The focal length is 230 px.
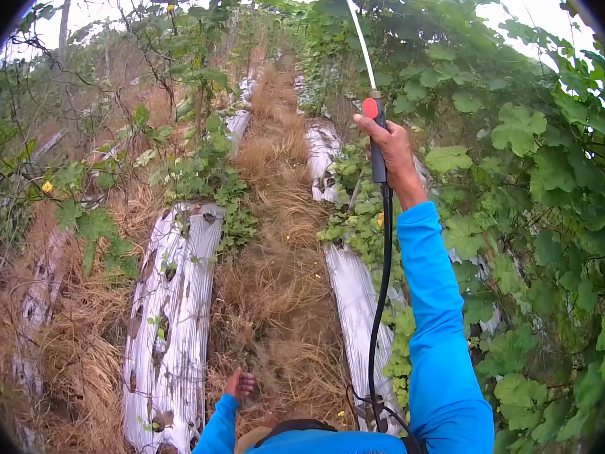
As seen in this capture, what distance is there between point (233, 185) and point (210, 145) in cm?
57.0

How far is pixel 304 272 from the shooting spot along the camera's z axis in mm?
1740

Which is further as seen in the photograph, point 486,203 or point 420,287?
point 486,203

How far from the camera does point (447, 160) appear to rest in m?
0.864

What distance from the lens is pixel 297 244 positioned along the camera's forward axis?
193.8cm

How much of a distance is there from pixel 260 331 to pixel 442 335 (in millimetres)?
1326

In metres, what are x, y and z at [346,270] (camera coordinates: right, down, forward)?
(0.339, 0.332, 1.757)

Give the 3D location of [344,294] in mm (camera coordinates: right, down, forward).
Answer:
(307, 496, 1638)

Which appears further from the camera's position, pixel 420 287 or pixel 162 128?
pixel 162 128

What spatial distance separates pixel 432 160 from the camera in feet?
3.074

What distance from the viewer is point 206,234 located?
1703 millimetres

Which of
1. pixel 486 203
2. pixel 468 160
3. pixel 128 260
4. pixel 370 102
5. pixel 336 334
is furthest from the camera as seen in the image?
pixel 336 334

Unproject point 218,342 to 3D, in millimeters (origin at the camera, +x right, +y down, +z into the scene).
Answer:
(-530, 721, 1259)

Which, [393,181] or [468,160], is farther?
[468,160]

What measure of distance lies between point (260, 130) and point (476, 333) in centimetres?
369.9

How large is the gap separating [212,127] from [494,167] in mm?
1737

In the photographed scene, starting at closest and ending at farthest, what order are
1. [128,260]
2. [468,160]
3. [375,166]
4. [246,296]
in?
[375,166], [128,260], [468,160], [246,296]

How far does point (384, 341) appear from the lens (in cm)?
135.5

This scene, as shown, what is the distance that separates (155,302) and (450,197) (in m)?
1.760

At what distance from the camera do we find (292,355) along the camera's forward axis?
4.385 feet

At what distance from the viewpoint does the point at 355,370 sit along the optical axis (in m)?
1.277

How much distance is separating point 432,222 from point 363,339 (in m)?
1.336

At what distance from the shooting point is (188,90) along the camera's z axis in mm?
1308
